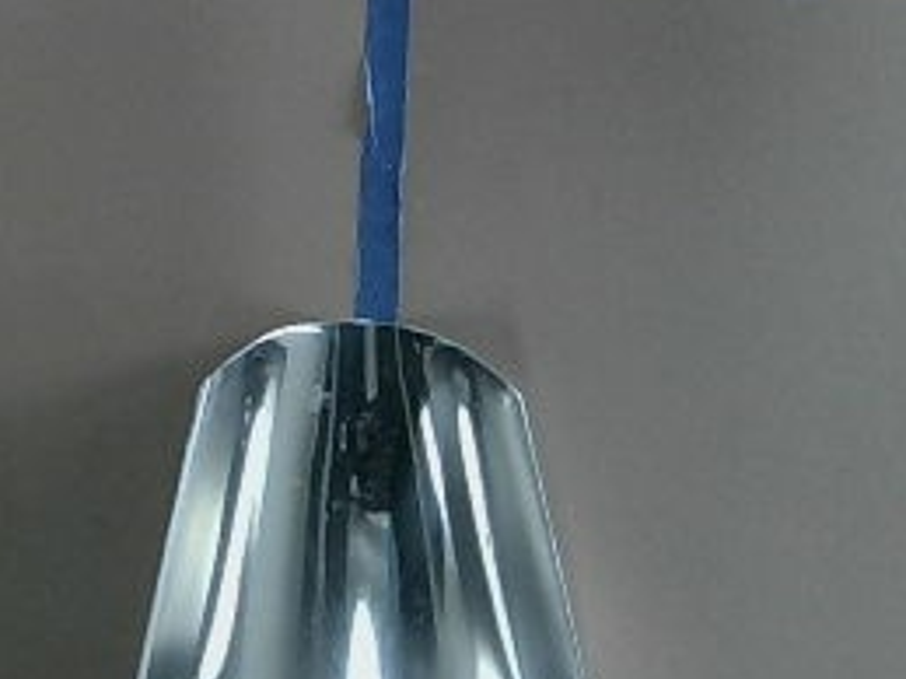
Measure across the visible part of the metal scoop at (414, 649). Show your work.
Real size ≈ 9.3 cm
Edges: (145, 649), (575, 649)
Size in pixels = 575 - 145 = 430 px
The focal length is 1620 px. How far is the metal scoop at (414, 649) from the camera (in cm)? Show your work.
Distance = focal length · real size / size in pixels = 1620 · 9.3 / 430 = 35.0 cm
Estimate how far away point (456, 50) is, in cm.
37.6
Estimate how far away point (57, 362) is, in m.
0.38
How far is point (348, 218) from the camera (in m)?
0.38
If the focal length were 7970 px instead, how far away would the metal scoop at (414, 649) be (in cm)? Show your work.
Distance = focal length · real size / size in pixels = 7970 · 9.3 / 430 = 172.4 cm
